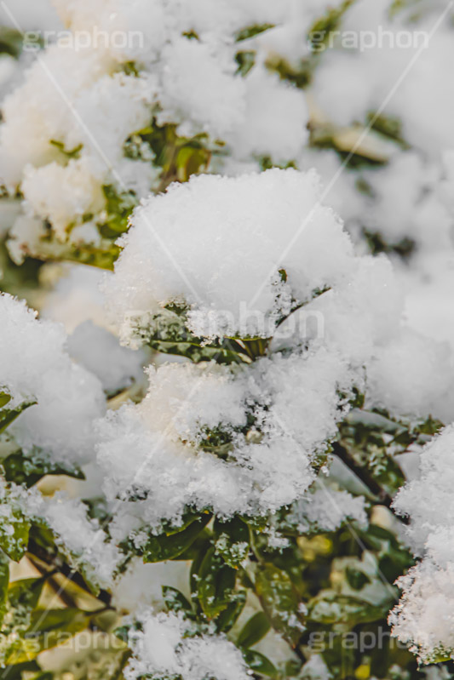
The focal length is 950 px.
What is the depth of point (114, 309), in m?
0.429
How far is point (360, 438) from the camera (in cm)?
51.2
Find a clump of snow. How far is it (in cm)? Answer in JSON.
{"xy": [226, 410], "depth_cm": 42.6}
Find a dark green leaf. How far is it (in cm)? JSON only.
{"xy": [172, 542], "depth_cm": 44.1}
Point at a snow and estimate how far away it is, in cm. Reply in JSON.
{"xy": [225, 258], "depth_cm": 40.6}
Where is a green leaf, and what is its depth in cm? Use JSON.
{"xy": [47, 632], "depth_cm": 50.0}
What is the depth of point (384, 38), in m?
0.673
